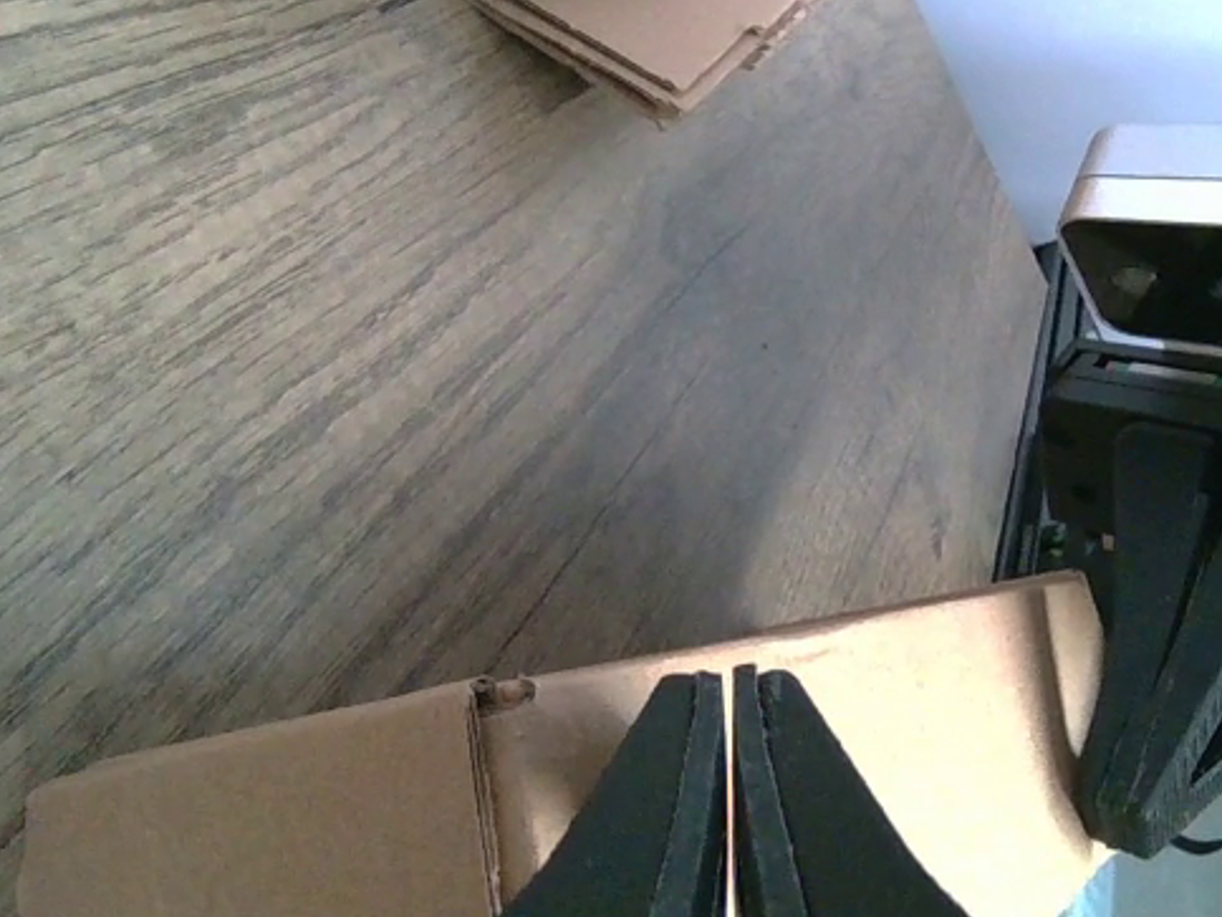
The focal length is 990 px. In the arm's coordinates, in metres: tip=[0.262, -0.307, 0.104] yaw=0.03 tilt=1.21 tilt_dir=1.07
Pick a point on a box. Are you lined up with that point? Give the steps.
Box: at (349, 837)
Where the gripper would land if it went straight down: (201, 798)
Gap right in the image ≈ -0.020 m, ignoring height (the point only appears right of the landing spot because of the viewpoint)
Gap up in the image ≈ -0.009 m
Image right, in the arm's axes = (cos(yaw), sin(yaw)) = (cos(0.03), sin(0.03)) = (1.000, 0.030)
Image up, in the arm's axes = (-sin(yaw), cos(yaw)) = (-0.030, 1.000)
Move = gap right · image right + gap up · image up = -0.020 · (1.000, 0.030) + (-0.009) · (-0.030, 1.000) = (-0.020, -0.010) m
Target = tip + move = (0.262, -0.307) + (-0.020, -0.010) = (0.242, -0.317) m
Length of the move = √((-0.020)² + (-0.010)²) = 0.022 m
Lined up (within 0.02 m)? 0.022 ≥ 0.02, so no
